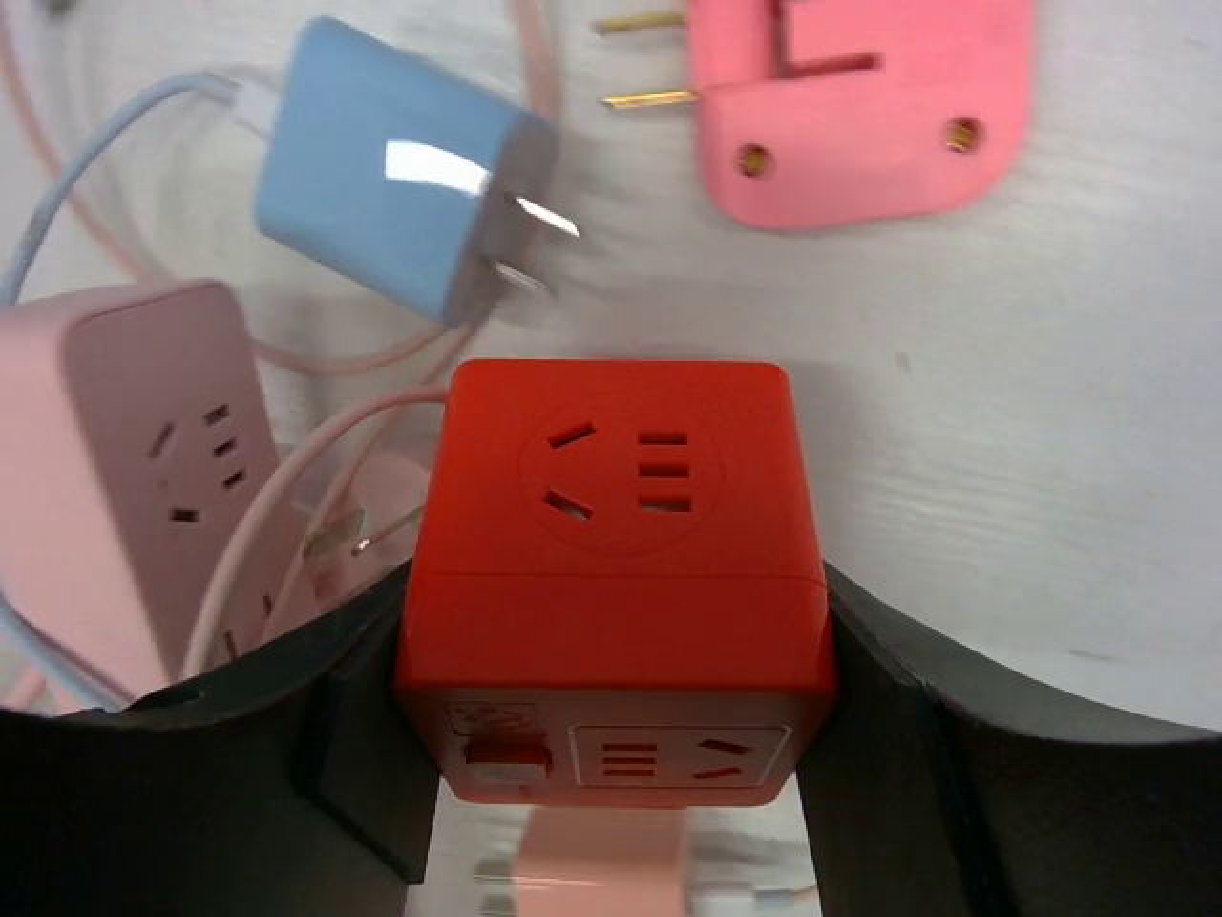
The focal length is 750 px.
If you reflected this image in a mirror held along its bottom edge, would the reflection show the pink plug at column 860, row 88 to the left or right of the red cube socket? Format: JSON
=> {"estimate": "right"}
Would a small pan to the left move the blue plug at column 394, row 169 closer to the edge of the picture? Format: JSON
=> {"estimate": "no"}
Which thirds line could the pink plug at column 860, row 88 reach without crossing the centre of the frame: left or right? Format: JSON
=> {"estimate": "right"}
Scanning the image right to left, which of the red cube socket or the blue plug at column 394, row 169 would the arm reach last? Format: JSON
=> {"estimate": "the blue plug"}
